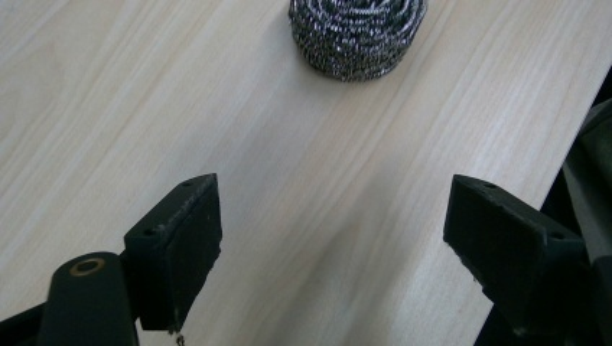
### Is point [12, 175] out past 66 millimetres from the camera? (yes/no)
yes

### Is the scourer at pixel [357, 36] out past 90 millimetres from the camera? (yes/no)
yes

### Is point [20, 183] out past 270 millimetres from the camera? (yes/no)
no

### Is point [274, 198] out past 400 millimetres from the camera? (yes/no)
no

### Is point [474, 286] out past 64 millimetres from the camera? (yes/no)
yes

